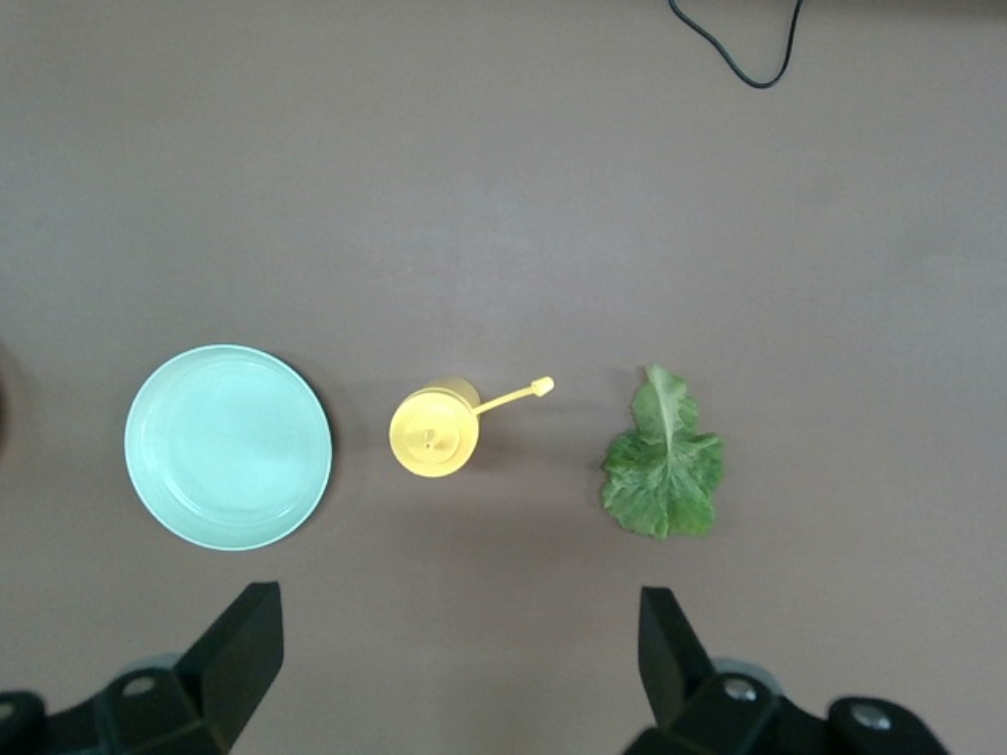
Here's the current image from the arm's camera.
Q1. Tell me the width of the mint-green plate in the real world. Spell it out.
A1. one hundred ninety-seven millimetres

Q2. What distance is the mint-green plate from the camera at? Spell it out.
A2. five hundred ninety-four millimetres

